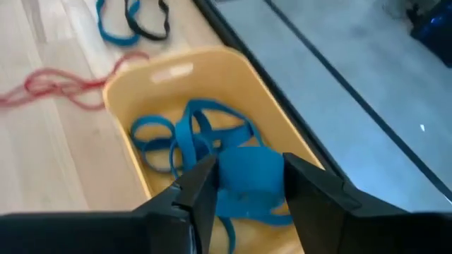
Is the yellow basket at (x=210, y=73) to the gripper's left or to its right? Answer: Left
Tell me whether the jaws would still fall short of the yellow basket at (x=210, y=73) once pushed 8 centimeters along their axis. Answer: Yes
